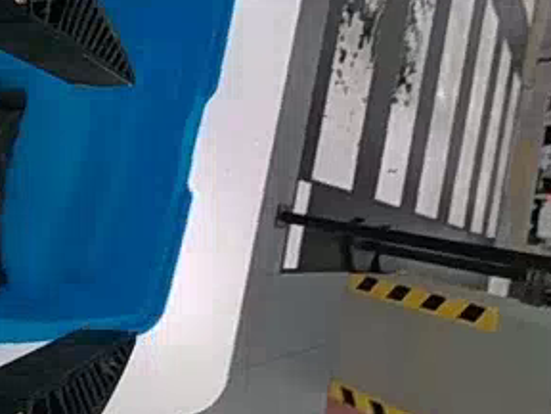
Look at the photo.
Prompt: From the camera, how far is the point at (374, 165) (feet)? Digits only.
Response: 7.9

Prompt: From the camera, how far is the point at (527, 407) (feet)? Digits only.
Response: 5.7

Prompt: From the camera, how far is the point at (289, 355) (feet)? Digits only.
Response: 6.4

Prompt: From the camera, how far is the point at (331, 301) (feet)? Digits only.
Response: 7.3

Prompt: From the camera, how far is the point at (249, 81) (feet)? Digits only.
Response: 1.6

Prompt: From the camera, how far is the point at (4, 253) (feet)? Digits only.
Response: 1.0

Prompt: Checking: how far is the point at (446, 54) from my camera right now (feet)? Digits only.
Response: 10.1

